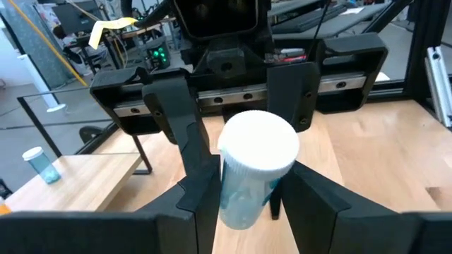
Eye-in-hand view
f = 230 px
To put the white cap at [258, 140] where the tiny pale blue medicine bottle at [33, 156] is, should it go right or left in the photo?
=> left
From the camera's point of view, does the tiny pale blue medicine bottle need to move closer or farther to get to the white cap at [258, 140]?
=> closer
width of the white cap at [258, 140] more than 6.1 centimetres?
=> no
